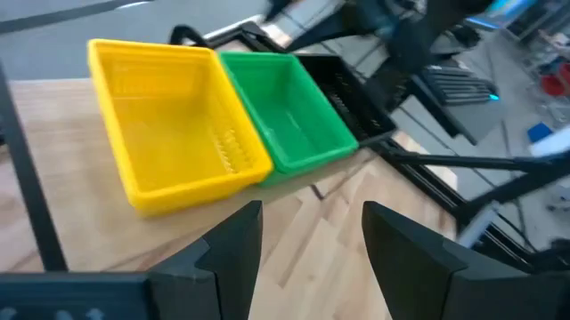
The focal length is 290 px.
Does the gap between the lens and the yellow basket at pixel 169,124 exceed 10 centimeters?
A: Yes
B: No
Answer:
A
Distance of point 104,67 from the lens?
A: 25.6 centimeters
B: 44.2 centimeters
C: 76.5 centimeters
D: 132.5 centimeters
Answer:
A
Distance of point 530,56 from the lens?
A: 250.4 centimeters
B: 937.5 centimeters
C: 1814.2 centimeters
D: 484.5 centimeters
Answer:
D
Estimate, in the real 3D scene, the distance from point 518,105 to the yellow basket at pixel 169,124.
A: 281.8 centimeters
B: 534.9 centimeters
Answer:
B
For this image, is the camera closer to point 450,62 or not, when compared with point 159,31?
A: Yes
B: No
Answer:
A
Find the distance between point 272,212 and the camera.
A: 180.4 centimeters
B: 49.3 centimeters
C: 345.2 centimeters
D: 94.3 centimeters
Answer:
B
